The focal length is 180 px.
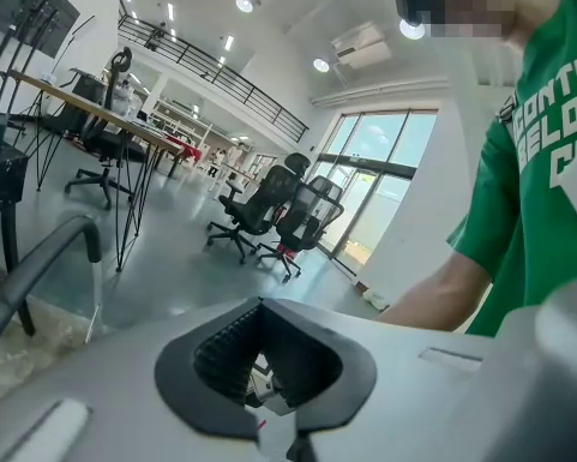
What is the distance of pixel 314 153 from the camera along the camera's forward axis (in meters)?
5.866

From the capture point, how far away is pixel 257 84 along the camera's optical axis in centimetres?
502.3

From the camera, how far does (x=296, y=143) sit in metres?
6.622

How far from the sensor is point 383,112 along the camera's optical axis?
14.318 feet

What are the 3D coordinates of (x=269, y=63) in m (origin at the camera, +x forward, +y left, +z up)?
(4.763, 0.480, 5.808)

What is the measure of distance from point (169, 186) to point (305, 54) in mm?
6196

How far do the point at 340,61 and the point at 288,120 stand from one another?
2.762 metres

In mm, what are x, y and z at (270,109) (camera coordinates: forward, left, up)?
(5598, 542, 4296)

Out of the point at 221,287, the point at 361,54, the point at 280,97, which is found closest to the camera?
the point at 221,287

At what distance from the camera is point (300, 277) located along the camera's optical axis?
2287 millimetres

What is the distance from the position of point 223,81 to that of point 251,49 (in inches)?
61.50

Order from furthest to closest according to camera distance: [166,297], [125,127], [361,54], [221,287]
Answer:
[361,54], [221,287], [166,297], [125,127]

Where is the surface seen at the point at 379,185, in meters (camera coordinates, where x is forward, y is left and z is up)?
(4.083, -2.184, 1.036)

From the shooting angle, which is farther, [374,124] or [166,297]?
[374,124]

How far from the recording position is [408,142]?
367.4 centimetres

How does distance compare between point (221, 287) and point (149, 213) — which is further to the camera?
point (149, 213)

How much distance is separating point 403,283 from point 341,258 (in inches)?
64.34

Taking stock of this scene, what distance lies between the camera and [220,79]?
436.7 centimetres

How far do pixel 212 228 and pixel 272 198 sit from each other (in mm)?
920

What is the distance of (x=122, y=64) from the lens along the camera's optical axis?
0.671 metres

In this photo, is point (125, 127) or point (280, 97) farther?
point (280, 97)

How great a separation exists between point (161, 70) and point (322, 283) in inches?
260.70

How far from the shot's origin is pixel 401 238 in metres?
3.137
